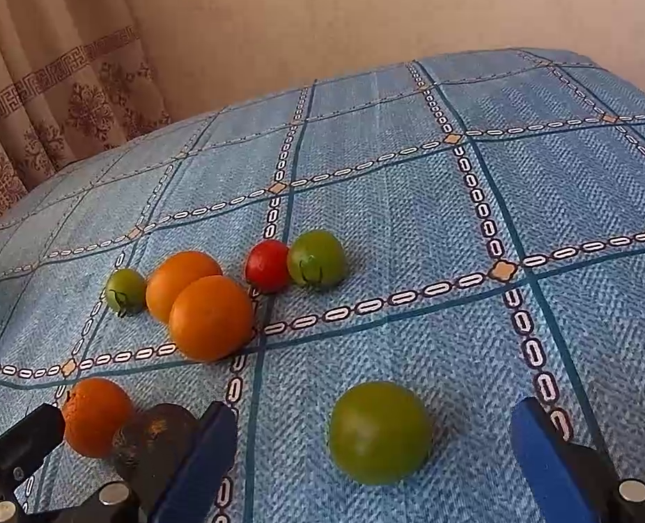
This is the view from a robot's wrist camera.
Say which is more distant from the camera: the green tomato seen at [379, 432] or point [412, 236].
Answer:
Point [412, 236]
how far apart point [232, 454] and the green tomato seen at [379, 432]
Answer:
~4.3 cm
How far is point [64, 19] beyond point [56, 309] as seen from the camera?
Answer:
~37.3 cm
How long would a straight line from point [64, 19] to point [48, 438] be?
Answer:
~87.0 cm
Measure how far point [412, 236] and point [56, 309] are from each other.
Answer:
~25.6 cm
